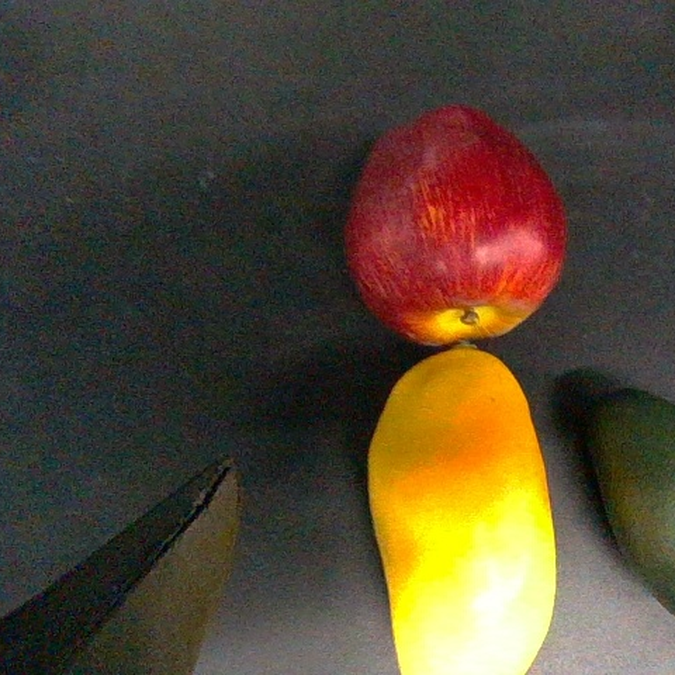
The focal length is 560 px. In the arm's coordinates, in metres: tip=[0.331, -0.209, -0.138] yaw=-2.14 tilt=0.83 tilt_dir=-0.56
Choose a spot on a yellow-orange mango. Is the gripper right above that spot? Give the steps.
Yellow-orange mango: pixel (463, 522)
Where the gripper would land: (439, 489)
Offset right in the picture ≈ 0.007 m
Offset up in the picture ≈ -0.009 m
Picture right, in the arm's axes = (cos(yaw), sin(yaw)) = (cos(-2.14), sin(-2.14)) = (-0.539, -0.842)
Picture up, in the arm's axes = (-sin(yaw), cos(yaw)) = (0.842, -0.539)
Move = offset right · picture right + offset up · picture up = 0.007 · (-0.539, -0.842) + (-0.009) · (0.842, -0.539) = (-0.011, -0.001) m
Target = tip + move = (0.331, -0.209) + (-0.011, -0.001) = (0.320, -0.210) m
Length of the move = √((-0.011)² + (-0.001)²) = 0.011 m
Lined up (within 0.02 m)? 0.011 < 0.02, so yes
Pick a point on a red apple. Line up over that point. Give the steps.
Red apple: pixel (454, 225)
Where the gripper would land: (439, 489)
Offset right in the picture ≈ 0.004 m
Offset up in the picture ≈ 0.076 m
Picture right, in the arm's axes = (cos(yaw), sin(yaw)) = (cos(-2.14), sin(-2.14)) = (-0.539, -0.842)
Picture up, in the arm's axes = (-sin(yaw), cos(yaw)) = (0.842, -0.539)
Move = offset right · picture right + offset up · picture up = 0.004 · (-0.539, -0.842) + 0.076 · (0.842, -0.539) = (0.062, -0.044) m
Target = tip + move = (0.331, -0.209) + (0.062, -0.044) = (0.393, -0.253) m
Length of the move = √(0.062² + (-0.044)²) = 0.076 m
Lined up before the move (within 0.02 m)? 0.076 ≥ 0.02, so no
